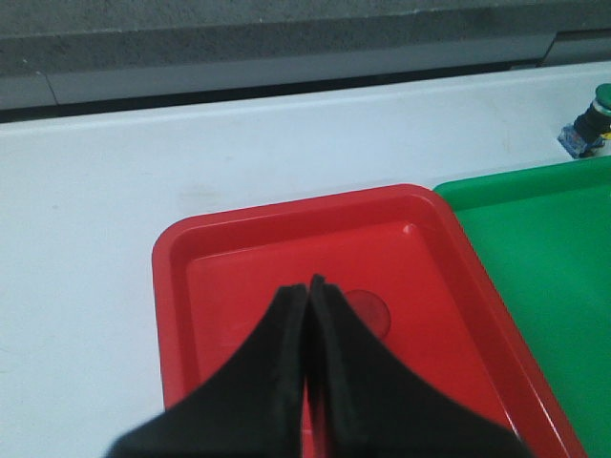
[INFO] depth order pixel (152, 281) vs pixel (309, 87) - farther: Pixel (309, 87)
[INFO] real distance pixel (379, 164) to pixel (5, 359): 37 centimetres
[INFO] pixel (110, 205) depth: 43 centimetres
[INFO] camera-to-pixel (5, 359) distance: 34 centimetres
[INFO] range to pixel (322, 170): 48 centimetres
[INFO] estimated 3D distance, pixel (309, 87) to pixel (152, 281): 29 centimetres
